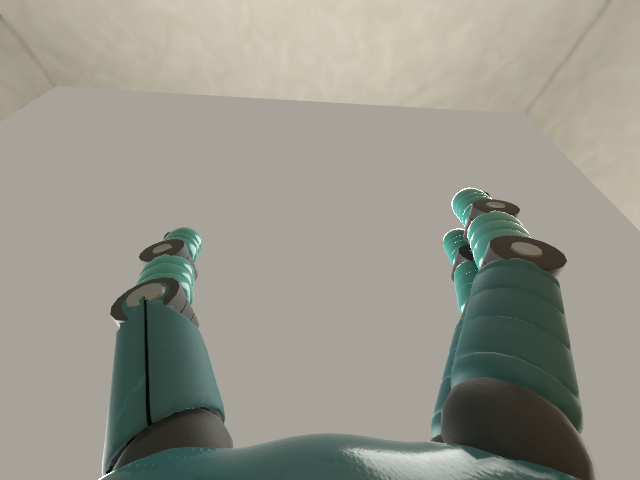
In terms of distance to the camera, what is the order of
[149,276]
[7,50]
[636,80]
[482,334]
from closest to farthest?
[482,334] → [149,276] → [636,80] → [7,50]

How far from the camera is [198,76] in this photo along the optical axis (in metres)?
3.653

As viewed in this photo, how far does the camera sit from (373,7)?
2.994m

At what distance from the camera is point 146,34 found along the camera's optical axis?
10.658 ft

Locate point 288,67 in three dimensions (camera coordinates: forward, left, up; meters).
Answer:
(3.538, 0.475, 2.601)

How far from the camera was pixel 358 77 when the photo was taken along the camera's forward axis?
3630 mm

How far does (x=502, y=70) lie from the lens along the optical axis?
3.526 meters

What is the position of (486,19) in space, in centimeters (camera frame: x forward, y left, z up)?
(306.9, -217.8, 288.5)

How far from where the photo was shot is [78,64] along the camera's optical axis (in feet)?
11.644

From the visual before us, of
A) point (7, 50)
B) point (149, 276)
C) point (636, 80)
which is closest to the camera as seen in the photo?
point (149, 276)

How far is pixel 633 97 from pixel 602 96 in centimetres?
34.5

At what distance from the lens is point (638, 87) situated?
8.557 feet

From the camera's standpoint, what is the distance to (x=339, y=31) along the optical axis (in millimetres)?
3190

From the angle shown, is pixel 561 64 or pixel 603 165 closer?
pixel 603 165

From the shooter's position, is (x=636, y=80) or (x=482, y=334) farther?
(x=636, y=80)

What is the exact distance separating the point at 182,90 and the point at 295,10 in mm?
2145

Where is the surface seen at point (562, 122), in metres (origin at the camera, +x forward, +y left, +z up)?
(3.403, -3.518, 1.704)

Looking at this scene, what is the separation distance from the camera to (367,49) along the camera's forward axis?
10.976 ft

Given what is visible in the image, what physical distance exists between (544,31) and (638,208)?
257.3 centimetres

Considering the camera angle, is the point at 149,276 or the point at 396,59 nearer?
the point at 149,276

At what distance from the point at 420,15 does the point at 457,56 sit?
0.810 meters

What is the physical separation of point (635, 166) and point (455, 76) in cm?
242.5

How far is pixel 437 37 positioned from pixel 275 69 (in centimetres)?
232.4
